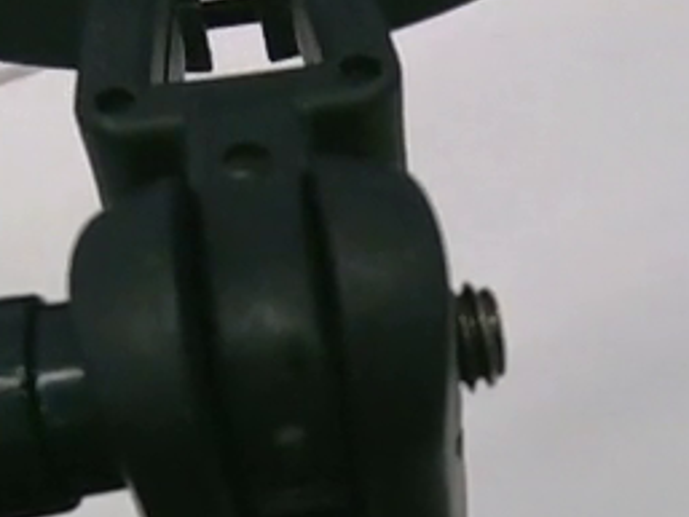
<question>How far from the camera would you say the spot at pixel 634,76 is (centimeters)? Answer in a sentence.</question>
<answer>Relative to the camera, the spot at pixel 634,76 sits at a depth of 45.9cm.</answer>
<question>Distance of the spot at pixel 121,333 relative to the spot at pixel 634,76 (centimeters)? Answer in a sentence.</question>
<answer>The straight-line distance between the spot at pixel 634,76 and the spot at pixel 121,333 is 42.8cm.</answer>
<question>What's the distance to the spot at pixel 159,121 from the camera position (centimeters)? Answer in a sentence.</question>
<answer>The spot at pixel 159,121 appears at a camera distance of 8.0cm.</answer>
